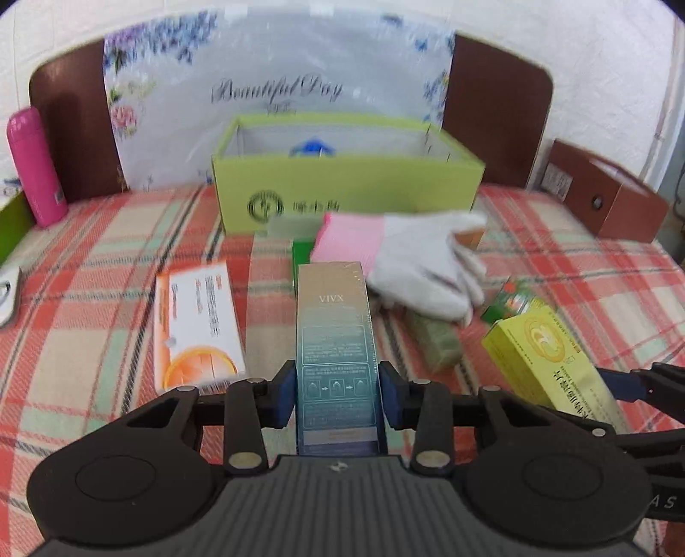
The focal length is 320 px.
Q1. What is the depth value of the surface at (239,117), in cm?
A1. 36.6 centimeters

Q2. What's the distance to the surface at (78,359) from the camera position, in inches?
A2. 7.7 inches

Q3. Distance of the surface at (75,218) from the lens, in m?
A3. 0.343 meters

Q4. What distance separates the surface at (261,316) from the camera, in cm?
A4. 25.2 centimeters

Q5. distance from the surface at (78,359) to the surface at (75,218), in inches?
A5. 11.0 inches

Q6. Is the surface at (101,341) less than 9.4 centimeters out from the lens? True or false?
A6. False

